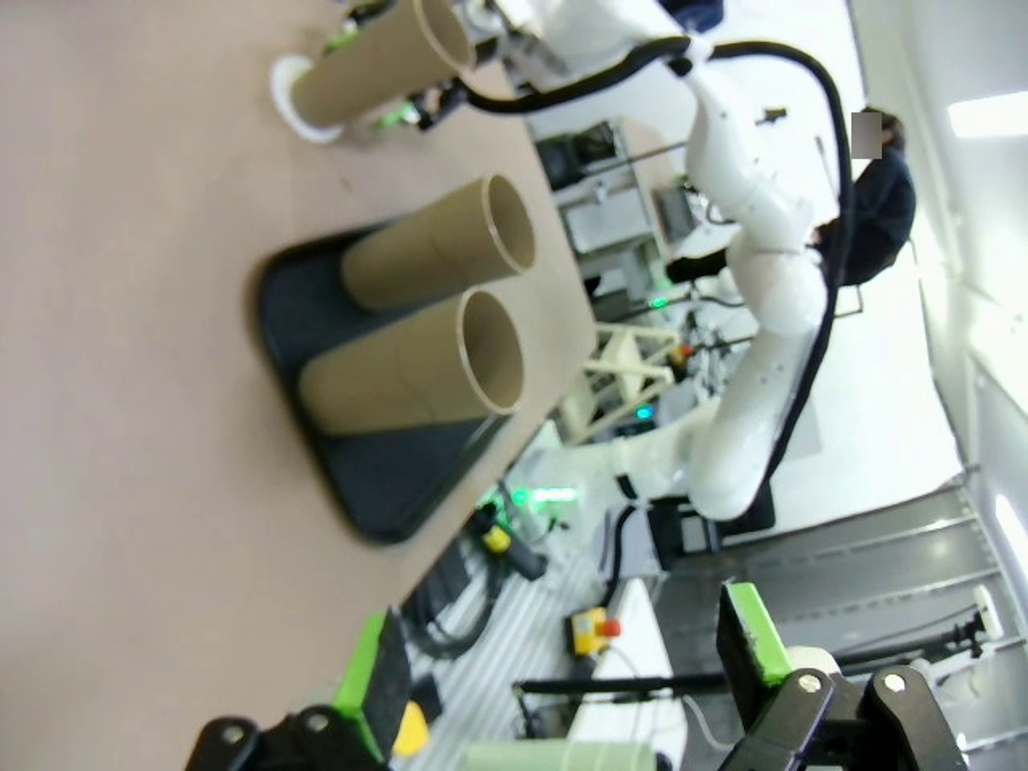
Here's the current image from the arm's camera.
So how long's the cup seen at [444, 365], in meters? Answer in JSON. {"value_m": 0.170}
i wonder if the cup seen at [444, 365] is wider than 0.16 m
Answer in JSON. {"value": false}
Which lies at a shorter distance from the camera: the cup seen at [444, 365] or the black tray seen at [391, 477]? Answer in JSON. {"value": "cup"}
